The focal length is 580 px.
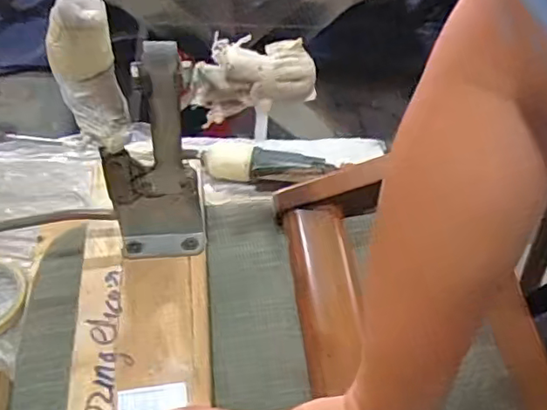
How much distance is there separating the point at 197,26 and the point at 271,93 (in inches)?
38.01

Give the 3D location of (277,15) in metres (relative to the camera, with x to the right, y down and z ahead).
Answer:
(0.009, -0.420, 1.292)

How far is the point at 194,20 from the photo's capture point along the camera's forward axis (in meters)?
1.252

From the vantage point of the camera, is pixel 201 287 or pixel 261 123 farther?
pixel 201 287

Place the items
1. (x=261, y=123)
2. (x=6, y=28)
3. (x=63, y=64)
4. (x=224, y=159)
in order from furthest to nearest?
(x=6, y=28)
(x=224, y=159)
(x=261, y=123)
(x=63, y=64)

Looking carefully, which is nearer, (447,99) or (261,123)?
(447,99)

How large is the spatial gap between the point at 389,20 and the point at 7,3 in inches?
48.53

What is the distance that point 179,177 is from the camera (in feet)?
1.453

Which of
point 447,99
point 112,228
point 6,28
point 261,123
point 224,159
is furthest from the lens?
point 6,28

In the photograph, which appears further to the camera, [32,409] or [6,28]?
[6,28]

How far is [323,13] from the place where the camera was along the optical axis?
1337mm

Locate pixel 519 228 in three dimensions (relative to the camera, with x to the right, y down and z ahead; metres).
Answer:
(0.118, 0.012, 0.278)

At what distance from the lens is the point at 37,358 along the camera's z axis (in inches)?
18.03

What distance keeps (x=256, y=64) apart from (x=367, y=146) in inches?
15.64

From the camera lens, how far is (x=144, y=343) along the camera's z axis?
1.447 feet

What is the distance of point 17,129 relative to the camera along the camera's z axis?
6.205 feet

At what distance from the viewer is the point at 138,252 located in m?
0.489

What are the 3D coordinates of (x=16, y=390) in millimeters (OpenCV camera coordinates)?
(-199, 143, 440)

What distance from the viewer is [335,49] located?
1.459 meters

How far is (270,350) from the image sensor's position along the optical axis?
1.496 feet

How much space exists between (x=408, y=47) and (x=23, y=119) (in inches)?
49.43

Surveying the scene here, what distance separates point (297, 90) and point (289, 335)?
0.200 metres

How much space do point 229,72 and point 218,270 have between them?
0.669 ft
